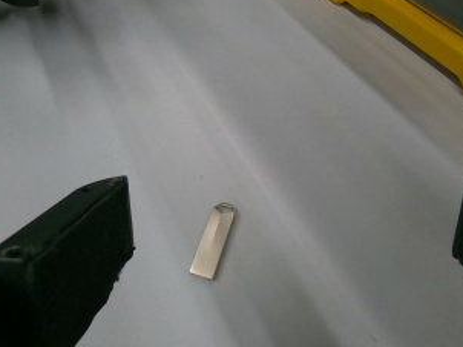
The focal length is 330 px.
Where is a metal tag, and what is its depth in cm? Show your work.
Pixel: (213, 240)
Opposite edges: (201, 277), (226, 202)
Span in the image = sqrt((226 - 201)**2 + (277 - 202)**2) = 79 px
Actual span ~ 3.9 cm
Depth = focal length * actual span / span in the image = 330 * 3.9 / 79 = 16.3 cm
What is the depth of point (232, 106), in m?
0.214
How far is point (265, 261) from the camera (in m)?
0.162
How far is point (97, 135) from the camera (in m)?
0.215
